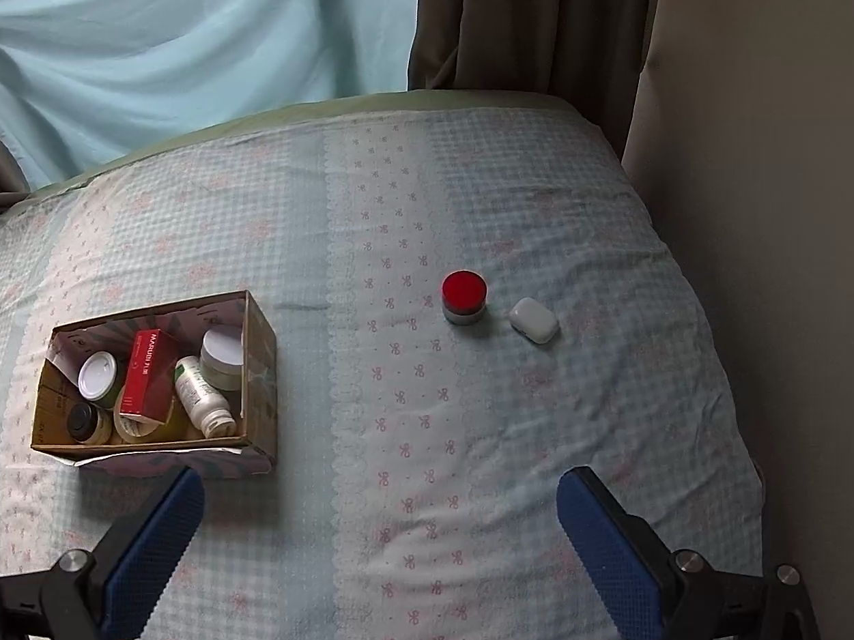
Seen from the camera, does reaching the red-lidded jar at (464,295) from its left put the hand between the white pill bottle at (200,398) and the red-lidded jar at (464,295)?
Yes
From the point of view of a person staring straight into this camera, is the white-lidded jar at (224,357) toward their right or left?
Right
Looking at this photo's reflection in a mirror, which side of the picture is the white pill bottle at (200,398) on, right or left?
Right
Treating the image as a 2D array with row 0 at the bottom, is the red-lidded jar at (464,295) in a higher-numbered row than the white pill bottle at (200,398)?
Yes
